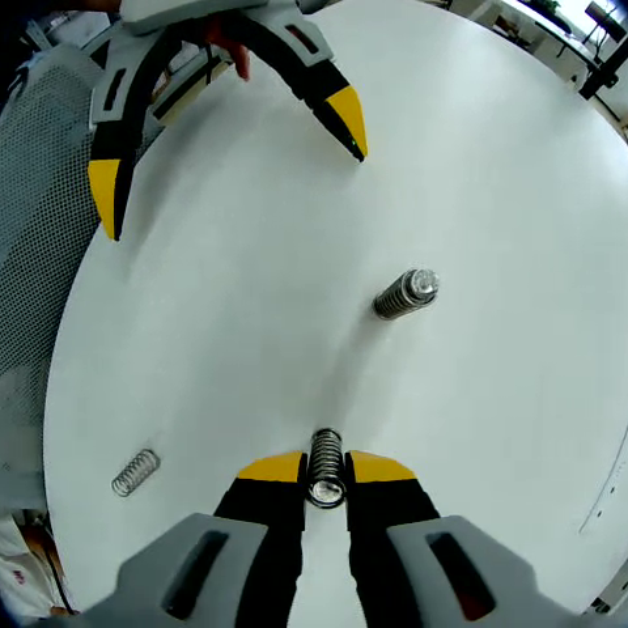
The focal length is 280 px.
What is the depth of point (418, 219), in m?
0.160
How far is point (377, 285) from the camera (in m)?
0.155
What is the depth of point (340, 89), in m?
0.115
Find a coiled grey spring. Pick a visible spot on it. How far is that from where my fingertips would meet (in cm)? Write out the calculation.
Where the fingertips would meet: pixel (336, 450), depth ≈ 12.5 cm
Coiled grey spring: pixel (415, 288), depth ≈ 9.7 cm
Ahead = object depth − fingertip depth = 9.7 − 12.5 = -2.8 cm
Right of the fingertips ≈ 2.8 cm
Down from the fingertips ≈ -7.5 cm
Distance = √(ahead² + right² + down²) = √((-2.8)² + 2.8² + (-7.5)²) = 8.5 cm
